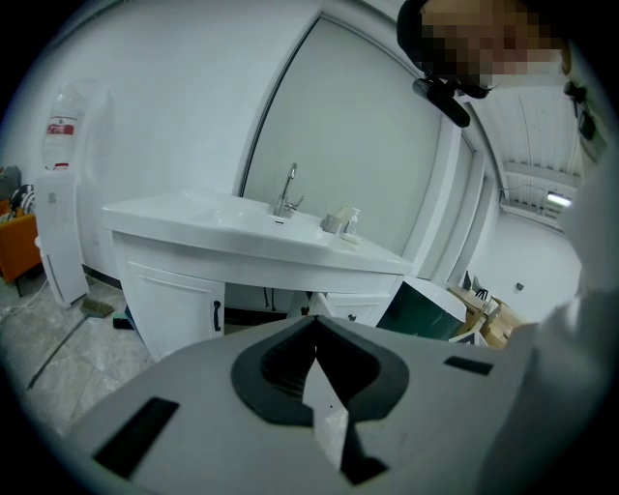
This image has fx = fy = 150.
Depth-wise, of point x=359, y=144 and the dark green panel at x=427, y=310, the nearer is the dark green panel at x=427, y=310.
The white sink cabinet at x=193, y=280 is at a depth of 304mm.
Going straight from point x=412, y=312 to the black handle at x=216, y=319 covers 842mm.
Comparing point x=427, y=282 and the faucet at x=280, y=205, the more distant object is point x=427, y=282.
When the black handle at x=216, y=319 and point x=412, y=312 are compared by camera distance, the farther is point x=412, y=312.
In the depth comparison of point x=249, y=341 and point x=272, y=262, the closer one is point x=249, y=341.
